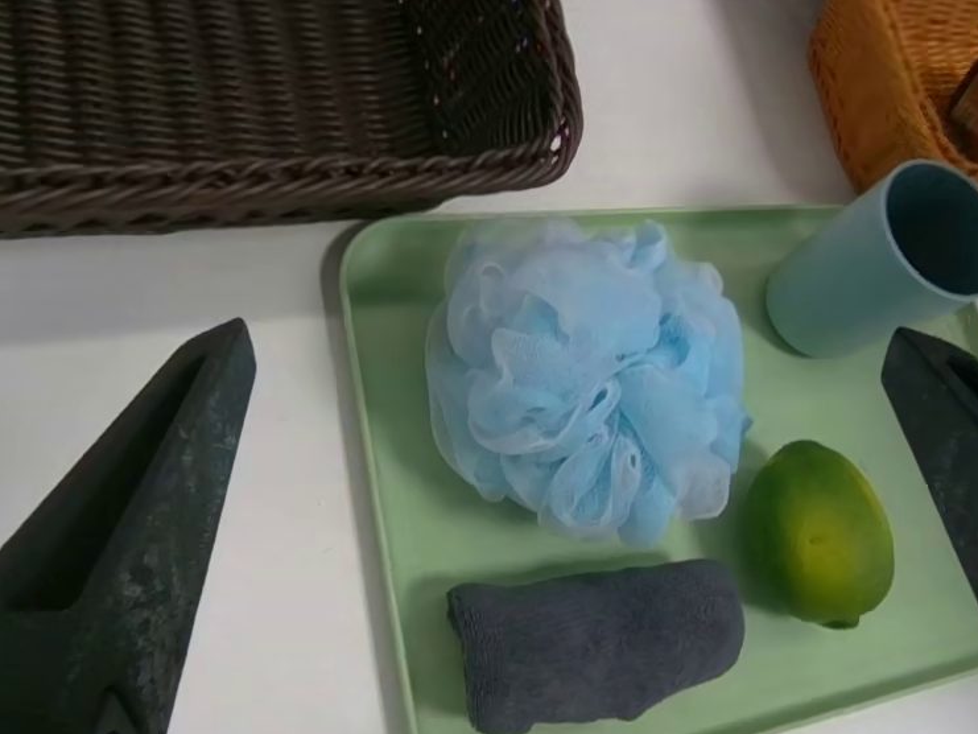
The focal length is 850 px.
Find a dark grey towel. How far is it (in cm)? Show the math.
Position in the image: (585, 643)
Endpoints: (591, 573), (606, 716)
Apparent span = √((606 − 591)² + (716 − 573)²) = 144 px
Physical span ≈ 5.6 cm
Depth = focal length × physical span / apparent span = 850 × 5.6 / 144 = 33.1 cm
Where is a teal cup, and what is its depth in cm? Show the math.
Position in the image: (878, 277)
Endpoints: (839, 211), (924, 319)
Apparent span = √((924 − 839)² + (319 − 211)²) = 137 px
Physical span ≈ 6.4 cm
Depth = focal length × physical span / apparent span = 850 × 6.4 / 137 = 39.7 cm
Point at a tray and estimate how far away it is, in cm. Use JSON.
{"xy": [813, 669], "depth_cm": 41.2}
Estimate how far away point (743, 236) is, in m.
0.489
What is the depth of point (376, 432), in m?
0.386
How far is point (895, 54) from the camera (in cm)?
45.0
